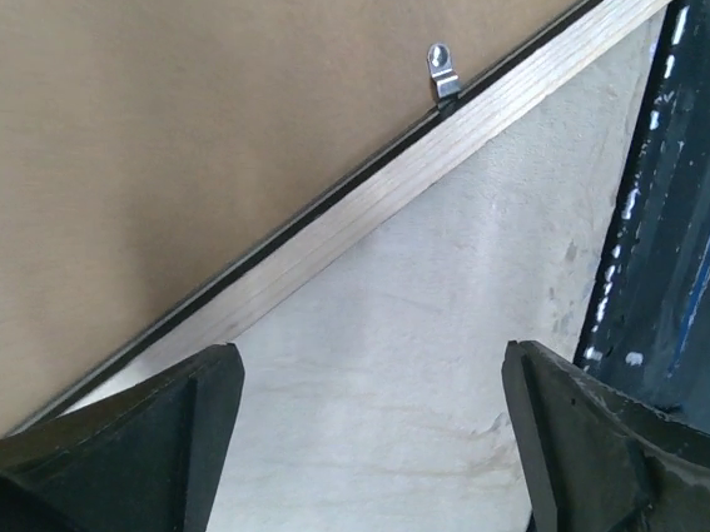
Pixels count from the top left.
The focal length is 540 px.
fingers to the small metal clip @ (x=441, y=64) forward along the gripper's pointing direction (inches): 3
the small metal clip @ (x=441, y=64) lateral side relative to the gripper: right
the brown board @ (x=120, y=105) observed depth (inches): 5
